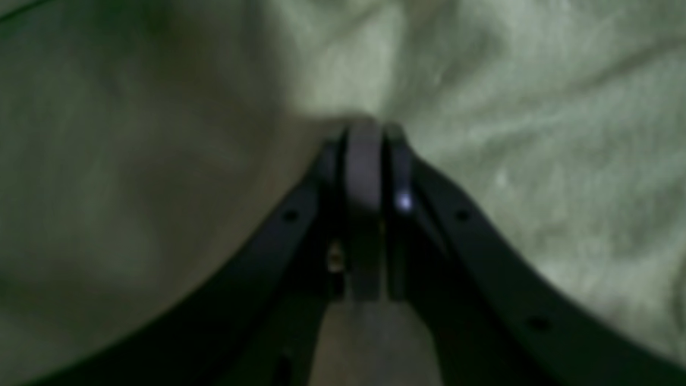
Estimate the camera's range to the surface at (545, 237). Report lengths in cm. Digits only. 11.9
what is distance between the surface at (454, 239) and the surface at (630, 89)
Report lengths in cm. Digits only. 8.7
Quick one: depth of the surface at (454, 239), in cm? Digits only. 7.4
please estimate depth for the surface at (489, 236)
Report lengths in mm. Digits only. 74
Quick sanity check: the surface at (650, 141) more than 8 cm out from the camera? yes
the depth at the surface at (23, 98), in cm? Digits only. 13.8
